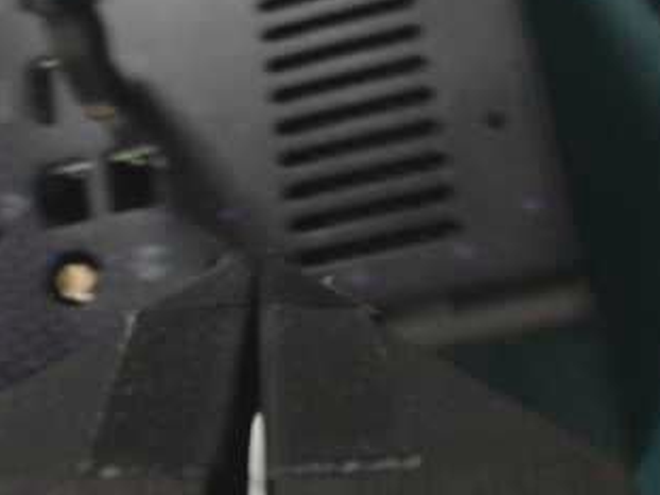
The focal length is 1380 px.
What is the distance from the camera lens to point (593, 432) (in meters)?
0.307

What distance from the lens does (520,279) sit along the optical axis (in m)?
0.246

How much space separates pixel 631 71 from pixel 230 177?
0.237 m

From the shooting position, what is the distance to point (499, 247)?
0.812 feet

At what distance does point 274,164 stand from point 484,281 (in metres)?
0.046

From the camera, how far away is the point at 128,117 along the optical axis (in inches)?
10.70

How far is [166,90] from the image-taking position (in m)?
0.271

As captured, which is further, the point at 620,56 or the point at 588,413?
the point at 620,56

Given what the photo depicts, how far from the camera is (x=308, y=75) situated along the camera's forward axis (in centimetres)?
26.4

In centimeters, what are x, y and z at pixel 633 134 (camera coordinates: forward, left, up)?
(45.5, -9.9, 3.7)

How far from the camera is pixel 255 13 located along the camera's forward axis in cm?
27.1

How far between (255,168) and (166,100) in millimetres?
25

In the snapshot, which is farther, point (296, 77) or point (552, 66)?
point (552, 66)

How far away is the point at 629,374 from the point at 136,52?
0.218 meters

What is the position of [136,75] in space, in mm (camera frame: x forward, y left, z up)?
(274, 38, 34)

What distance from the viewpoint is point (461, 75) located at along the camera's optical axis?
0.257 meters

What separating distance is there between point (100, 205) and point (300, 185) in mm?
40

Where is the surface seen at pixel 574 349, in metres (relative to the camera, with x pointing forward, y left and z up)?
(0.257, -0.045, -0.019)

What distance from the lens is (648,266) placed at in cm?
44.0

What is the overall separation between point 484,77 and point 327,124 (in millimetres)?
31
